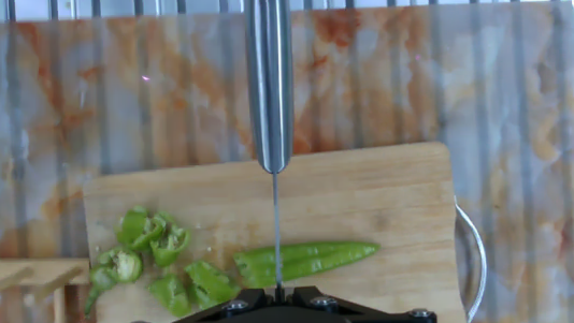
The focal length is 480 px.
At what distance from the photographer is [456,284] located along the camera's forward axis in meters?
0.45

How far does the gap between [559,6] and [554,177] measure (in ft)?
0.54

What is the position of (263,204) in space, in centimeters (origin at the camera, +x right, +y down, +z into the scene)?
(-2.1, 4.0, 44.7)

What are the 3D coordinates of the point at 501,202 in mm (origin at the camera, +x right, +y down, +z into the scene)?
(207, 39, 472)

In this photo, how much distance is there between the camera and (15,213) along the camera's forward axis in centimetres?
45.6

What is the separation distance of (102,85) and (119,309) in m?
0.21

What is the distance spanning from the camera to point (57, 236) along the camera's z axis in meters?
0.46

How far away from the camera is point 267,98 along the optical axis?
0.16 meters

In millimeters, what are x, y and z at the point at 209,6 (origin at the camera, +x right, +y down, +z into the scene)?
(-74, -147, 466)

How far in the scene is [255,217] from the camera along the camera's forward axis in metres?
0.45

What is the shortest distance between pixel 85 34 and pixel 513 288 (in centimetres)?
47.6

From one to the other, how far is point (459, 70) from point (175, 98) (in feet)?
0.90

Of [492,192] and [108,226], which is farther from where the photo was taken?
[492,192]

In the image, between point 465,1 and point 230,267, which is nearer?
point 230,267

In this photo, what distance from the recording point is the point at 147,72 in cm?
46.2

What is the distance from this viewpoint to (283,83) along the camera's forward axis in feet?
0.53

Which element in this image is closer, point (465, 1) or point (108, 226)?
point (108, 226)

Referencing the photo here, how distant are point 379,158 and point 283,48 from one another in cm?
30.8

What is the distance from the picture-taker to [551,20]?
18.66 inches

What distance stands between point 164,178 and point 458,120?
284 millimetres

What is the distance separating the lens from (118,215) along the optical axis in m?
0.44
